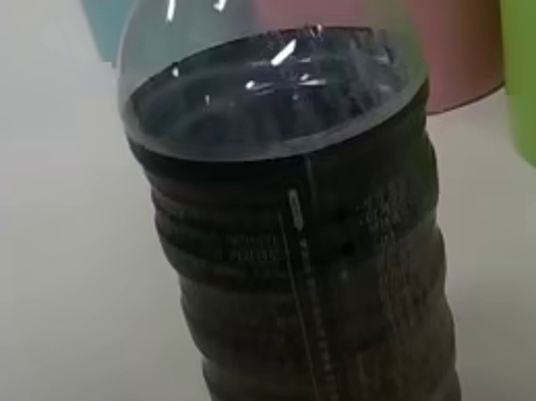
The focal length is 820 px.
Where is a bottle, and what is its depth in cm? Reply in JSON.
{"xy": [274, 108], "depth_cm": 15.7}
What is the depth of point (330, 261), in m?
0.171
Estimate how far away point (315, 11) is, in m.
0.161
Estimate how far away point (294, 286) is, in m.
0.172
